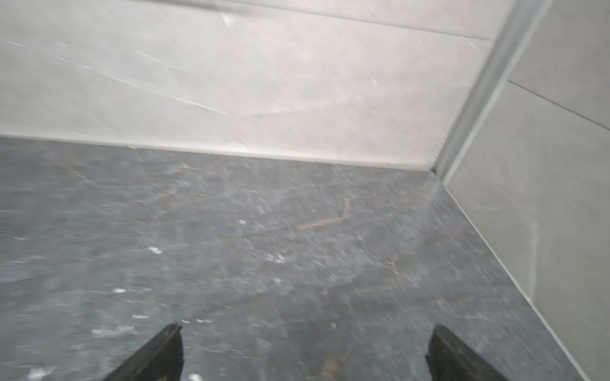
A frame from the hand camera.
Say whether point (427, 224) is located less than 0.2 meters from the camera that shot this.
nope
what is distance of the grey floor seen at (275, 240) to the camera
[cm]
The depth is 33.3 centimeters.
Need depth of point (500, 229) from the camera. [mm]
About 408 millimeters from the camera.
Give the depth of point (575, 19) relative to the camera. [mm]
Roughly 355 millimeters.
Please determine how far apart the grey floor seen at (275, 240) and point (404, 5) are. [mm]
Estimated: 386 millimeters.
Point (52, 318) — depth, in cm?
About 23.5 centimeters from the camera.
